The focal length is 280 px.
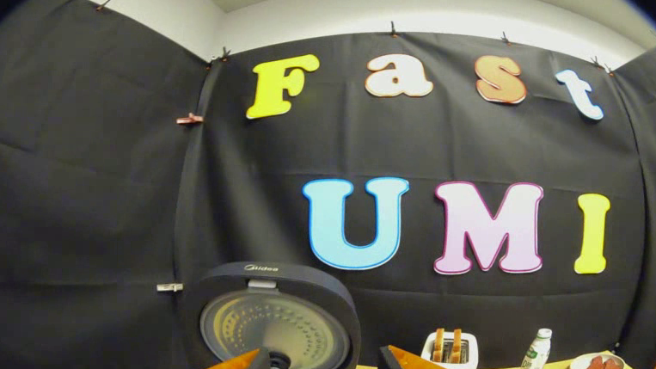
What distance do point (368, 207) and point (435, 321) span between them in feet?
1.53

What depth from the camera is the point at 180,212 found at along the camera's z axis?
0.98 m

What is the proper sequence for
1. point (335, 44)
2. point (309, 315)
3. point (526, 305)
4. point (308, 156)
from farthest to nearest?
point (335, 44) > point (308, 156) > point (526, 305) > point (309, 315)

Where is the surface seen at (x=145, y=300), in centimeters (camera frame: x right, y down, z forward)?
(-66.1, 44.5, 74.5)

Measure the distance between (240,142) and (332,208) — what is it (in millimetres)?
483

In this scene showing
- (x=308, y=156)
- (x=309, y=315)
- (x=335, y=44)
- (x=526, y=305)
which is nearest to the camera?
(x=309, y=315)

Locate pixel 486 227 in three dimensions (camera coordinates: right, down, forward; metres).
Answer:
(0.486, 0.132, 0.735)

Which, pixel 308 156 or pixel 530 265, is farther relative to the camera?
pixel 308 156

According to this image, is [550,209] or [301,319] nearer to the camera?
[301,319]

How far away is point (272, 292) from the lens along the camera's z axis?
29.0 cm

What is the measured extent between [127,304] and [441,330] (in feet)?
3.19

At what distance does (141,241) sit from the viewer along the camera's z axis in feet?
2.61

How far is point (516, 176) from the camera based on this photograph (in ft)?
2.42

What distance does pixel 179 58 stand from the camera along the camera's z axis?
1009 millimetres

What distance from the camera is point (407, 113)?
91.5cm

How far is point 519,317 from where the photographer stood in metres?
0.60

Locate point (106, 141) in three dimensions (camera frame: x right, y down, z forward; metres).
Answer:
(-0.735, -0.201, 0.696)

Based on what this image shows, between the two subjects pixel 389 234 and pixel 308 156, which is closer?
pixel 389 234

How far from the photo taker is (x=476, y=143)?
812mm

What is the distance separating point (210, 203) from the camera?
1005 mm

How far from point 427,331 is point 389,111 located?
33.26 inches

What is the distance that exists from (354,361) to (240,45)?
5.079 feet

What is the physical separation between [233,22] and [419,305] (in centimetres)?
189.6
